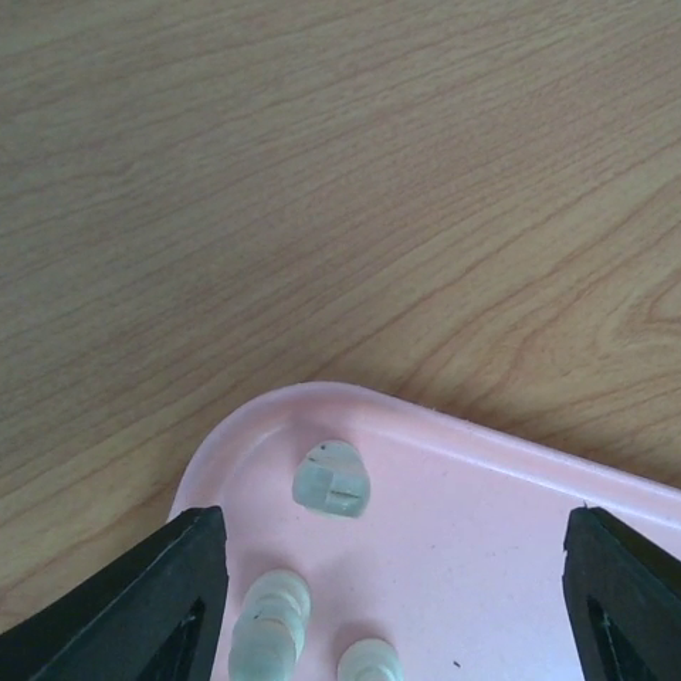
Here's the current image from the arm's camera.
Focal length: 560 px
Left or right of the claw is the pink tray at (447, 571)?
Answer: right
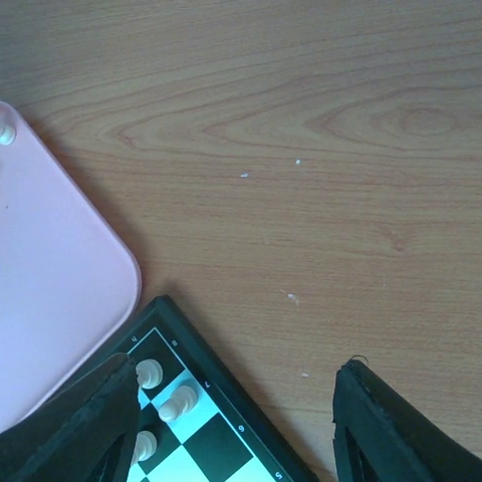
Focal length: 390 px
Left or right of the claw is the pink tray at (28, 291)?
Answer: left
